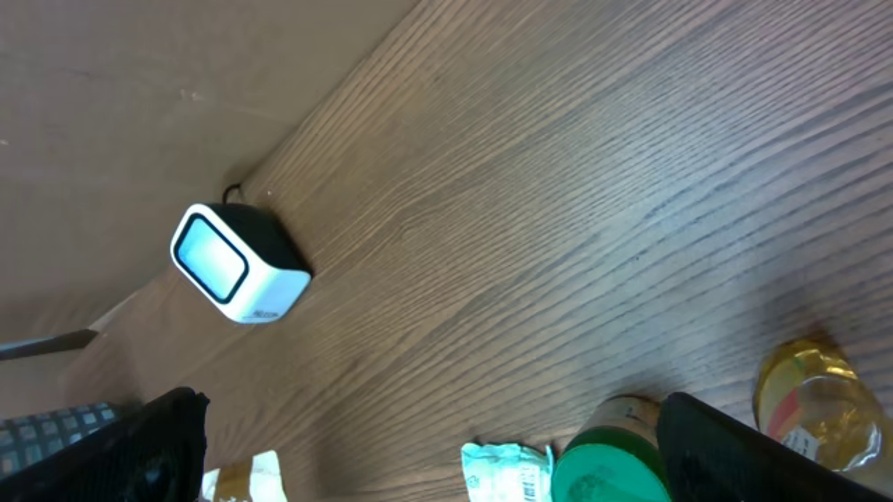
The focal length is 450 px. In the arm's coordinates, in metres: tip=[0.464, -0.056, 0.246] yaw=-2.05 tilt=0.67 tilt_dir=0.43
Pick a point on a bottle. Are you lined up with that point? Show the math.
Bottle: pixel (816, 406)
Going straight down, the gripper lands at: (638, 289)
Gap right in the image ≈ 0.087 m
Gap up in the image ≈ -0.040 m
Image right, in the arm's axes = (cos(yaw), sin(yaw)) = (cos(-2.05), sin(-2.05)) = (-0.461, -0.887)
Image up, in the arm's axes = (-sin(yaw), cos(yaw)) = (0.887, -0.461)
Move = gap right × image right + gap up × image up = 0.087 × (-0.461, -0.887) + (-0.040) × (0.887, -0.461) = (-0.076, -0.059) m
Goal = tip + move = (0.464, -0.056) + (-0.076, -0.059) = (0.388, -0.115) m
Length of the move = √((-0.076)² + (-0.059)²) = 0.096 m
Lined up (within 0.02 m)? 0.096 ≥ 0.02, so no
